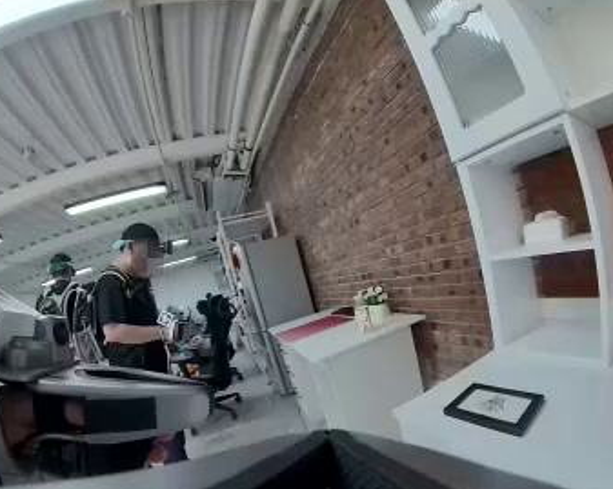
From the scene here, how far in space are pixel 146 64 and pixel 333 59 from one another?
52.79 inches

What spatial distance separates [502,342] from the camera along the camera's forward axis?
58.3 cm

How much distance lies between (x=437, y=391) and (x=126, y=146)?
3.501 meters

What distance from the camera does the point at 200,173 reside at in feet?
12.117

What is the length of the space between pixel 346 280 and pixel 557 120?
1701 mm

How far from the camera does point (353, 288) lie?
192.9 cm

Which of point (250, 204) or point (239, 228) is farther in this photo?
point (250, 204)

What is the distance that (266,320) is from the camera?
2.410 m

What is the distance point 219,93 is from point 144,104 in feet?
2.251

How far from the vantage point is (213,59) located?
2052mm

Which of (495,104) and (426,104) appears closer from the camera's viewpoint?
(495,104)

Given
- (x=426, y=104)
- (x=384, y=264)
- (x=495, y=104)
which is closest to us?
(x=495, y=104)

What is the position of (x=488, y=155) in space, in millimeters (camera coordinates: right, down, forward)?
(416, -223, 565)

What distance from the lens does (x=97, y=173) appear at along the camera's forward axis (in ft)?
8.665

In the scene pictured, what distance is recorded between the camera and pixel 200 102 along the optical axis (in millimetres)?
2575

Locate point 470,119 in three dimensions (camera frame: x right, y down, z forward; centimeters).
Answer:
(38.2, -31.6, 58.6)

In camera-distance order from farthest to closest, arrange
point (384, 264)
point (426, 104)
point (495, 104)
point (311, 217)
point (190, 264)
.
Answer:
point (190, 264) → point (311, 217) → point (384, 264) → point (426, 104) → point (495, 104)

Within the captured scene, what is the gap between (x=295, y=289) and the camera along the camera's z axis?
2.563 metres

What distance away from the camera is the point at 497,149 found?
540mm

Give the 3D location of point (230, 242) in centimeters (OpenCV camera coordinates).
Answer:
(-80.2, -3.0, 287.9)

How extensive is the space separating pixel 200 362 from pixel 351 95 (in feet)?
8.339

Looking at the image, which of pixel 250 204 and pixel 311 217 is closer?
pixel 311 217

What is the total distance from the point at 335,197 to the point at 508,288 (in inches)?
55.75
